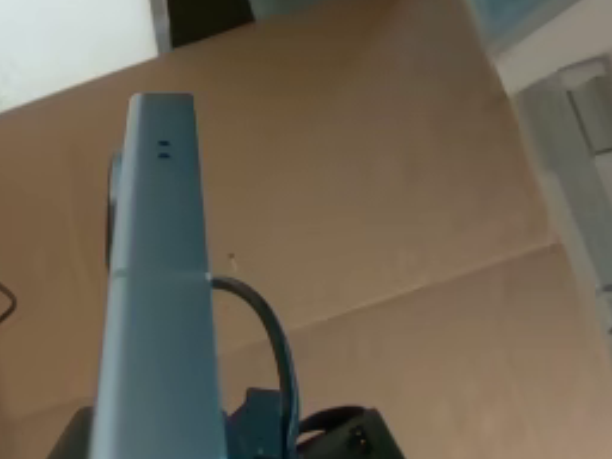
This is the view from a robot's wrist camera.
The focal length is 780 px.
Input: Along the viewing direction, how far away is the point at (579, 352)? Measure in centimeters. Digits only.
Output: 108.8
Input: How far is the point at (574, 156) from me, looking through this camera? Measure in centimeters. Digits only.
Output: 344.2
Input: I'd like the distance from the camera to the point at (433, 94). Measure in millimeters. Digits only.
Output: 1079
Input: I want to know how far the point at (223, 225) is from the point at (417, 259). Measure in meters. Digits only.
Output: 0.256
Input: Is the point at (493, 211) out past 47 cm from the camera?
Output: Yes
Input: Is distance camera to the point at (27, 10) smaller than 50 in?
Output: Yes
